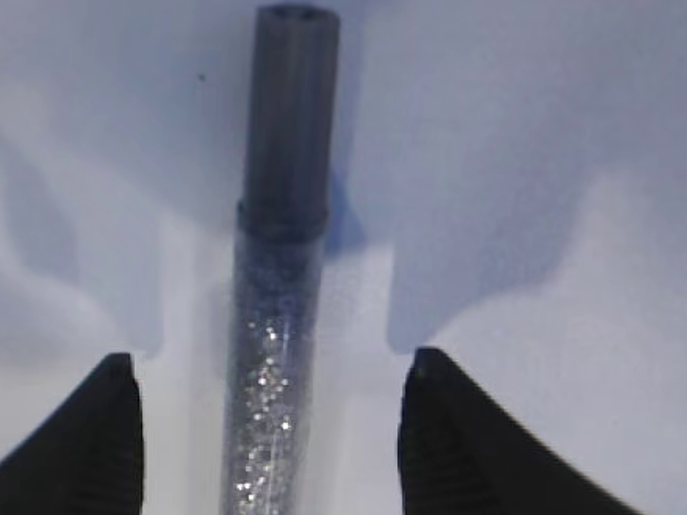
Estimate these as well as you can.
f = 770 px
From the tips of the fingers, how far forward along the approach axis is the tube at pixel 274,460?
0.7 cm
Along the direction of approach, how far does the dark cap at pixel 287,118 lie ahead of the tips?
0.5 cm
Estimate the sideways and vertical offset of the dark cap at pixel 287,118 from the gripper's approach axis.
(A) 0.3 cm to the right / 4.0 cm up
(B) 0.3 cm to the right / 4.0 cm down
A
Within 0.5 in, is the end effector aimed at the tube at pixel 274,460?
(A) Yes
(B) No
B
